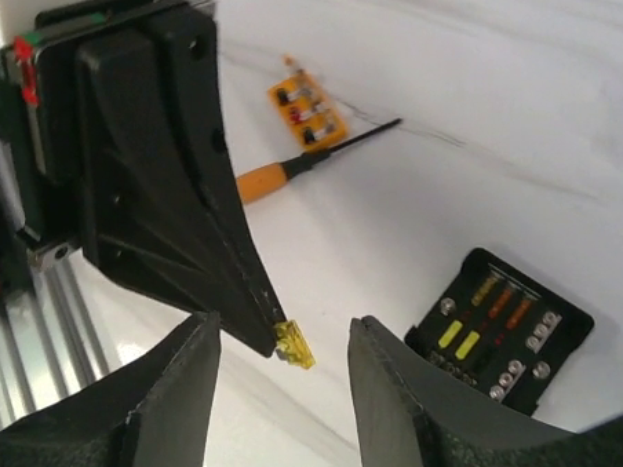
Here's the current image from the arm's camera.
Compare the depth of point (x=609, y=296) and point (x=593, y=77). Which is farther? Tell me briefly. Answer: Out of point (x=609, y=296) and point (x=593, y=77), the one further from the camera is point (x=593, y=77).
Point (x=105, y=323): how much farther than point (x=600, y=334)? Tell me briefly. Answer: From the camera, point (x=105, y=323) is more distant than point (x=600, y=334) by 2.9 inches.
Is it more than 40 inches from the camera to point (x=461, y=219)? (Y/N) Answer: N
